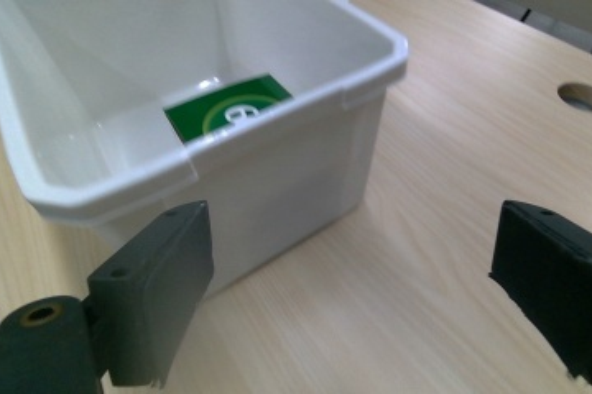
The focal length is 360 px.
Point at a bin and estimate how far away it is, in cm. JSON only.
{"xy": [262, 173], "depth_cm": 17.4}
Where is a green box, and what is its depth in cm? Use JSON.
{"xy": [229, 107], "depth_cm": 22.1}
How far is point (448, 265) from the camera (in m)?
0.242
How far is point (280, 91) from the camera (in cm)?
23.3
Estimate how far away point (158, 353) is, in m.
0.069
